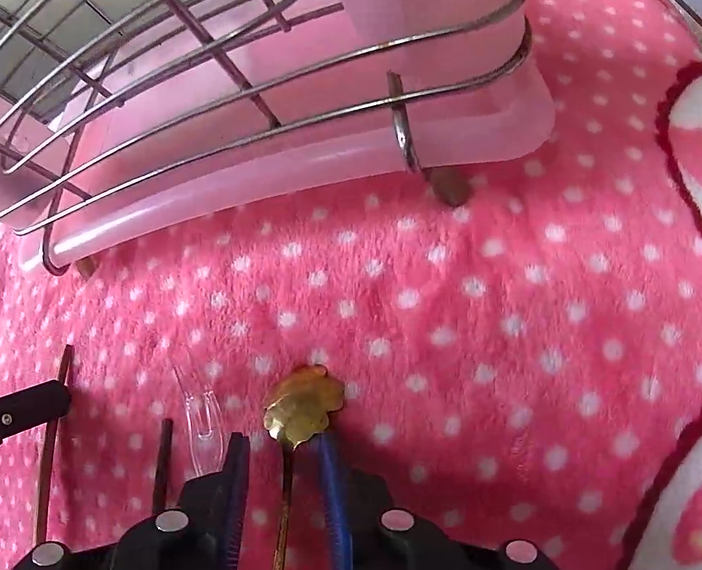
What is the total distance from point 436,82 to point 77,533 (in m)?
0.235

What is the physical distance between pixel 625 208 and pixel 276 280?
132mm

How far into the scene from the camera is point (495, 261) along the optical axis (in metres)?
0.129

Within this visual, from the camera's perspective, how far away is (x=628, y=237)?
0.117 meters

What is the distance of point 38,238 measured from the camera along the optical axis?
0.548 ft

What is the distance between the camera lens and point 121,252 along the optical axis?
189 mm

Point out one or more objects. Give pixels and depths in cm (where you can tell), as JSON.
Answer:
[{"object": "clear plastic fork", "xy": [201, 431]}, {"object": "pink drying rack", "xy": [215, 177], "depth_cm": 13.3}, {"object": "gold spoon", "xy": [305, 408], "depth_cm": 12.5}]

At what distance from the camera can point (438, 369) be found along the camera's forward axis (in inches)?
4.80

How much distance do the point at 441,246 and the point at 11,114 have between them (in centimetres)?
15.3

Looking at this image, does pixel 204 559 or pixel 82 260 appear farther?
pixel 82 260

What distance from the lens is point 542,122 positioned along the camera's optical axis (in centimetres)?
11.0

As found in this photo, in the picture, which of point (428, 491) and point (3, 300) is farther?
point (3, 300)

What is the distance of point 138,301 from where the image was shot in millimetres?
173

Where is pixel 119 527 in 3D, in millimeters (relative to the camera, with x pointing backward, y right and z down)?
(-132, -96, 102)

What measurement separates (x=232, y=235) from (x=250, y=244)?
0.44 inches

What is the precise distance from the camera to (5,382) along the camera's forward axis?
0.190 m

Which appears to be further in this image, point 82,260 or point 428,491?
point 82,260

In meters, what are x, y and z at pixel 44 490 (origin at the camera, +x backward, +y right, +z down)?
(-0.145, -0.151, 0.101)
